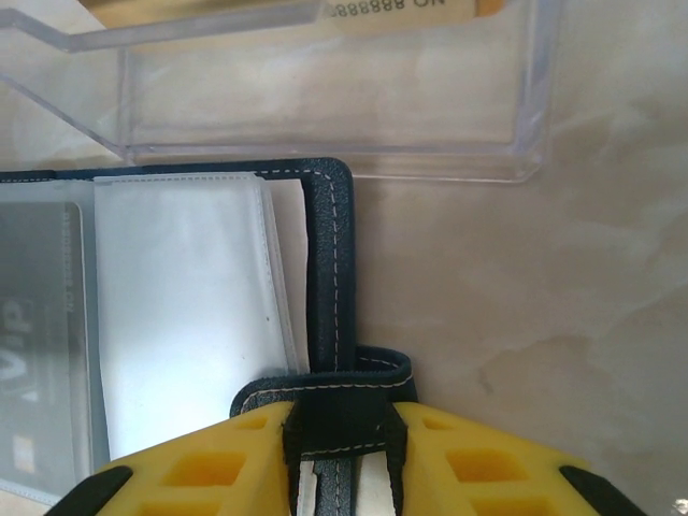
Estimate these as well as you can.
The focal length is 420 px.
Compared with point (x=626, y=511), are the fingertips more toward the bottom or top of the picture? Top
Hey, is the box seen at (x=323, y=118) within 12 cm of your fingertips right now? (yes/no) Yes
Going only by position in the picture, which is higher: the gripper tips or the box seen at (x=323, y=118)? The box seen at (x=323, y=118)
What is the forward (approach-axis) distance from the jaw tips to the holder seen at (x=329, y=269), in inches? 0.5
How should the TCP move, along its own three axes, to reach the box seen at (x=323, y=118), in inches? left: 0.2, up: 2.4 and forward: 1.3
